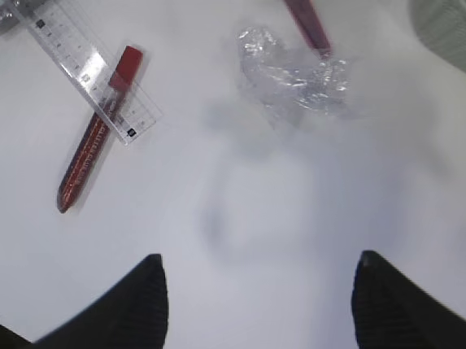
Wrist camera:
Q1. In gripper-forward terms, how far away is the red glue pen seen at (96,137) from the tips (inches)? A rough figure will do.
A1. approximately 7 inches

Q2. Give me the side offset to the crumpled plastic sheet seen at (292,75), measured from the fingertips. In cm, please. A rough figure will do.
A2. 3 centimeters to the right

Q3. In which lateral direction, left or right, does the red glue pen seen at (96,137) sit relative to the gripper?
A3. left

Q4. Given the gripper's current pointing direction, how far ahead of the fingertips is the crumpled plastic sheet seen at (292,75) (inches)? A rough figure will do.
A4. approximately 8 inches

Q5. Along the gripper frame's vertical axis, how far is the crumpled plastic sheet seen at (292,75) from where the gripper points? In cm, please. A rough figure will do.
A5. 2 centimeters up

